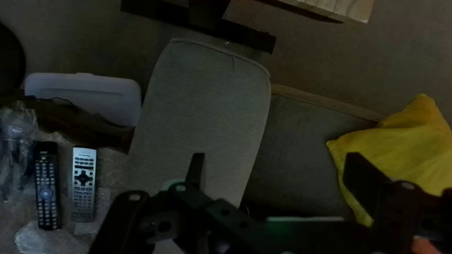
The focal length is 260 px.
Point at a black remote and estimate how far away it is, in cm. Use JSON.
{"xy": [47, 187], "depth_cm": 59.1}
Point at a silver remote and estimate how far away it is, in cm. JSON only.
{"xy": [84, 183], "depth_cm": 60.5}
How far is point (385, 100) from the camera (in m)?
1.218
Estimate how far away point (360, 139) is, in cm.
76.2
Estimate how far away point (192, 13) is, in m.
0.942
